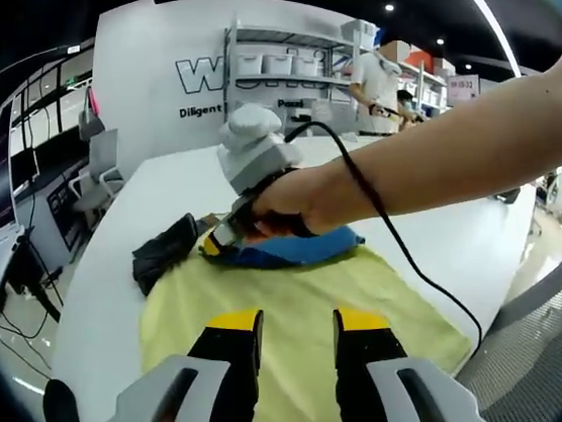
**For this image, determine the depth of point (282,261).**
About 303 mm.

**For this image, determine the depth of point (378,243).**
About 343 mm.

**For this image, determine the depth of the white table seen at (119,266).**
About 291 mm.

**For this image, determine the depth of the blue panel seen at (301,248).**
About 328 mm.

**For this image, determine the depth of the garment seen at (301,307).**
About 237 mm.

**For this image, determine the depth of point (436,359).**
About 144 mm.

